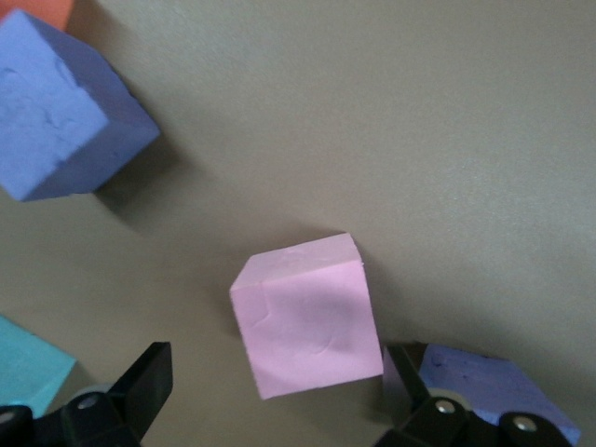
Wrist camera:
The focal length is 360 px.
| estimated 3D distance, point <72, 425> to point <440, 340> (centimeters) | 20.7 |
| estimated depth of point <440, 340> (centimeters) | 23.4 |
| point <467, 74> distance to camera (centimeters) | 20.4 |
| point <88, 358> compared to point <507, 95>, nearer | point <507, 95> |
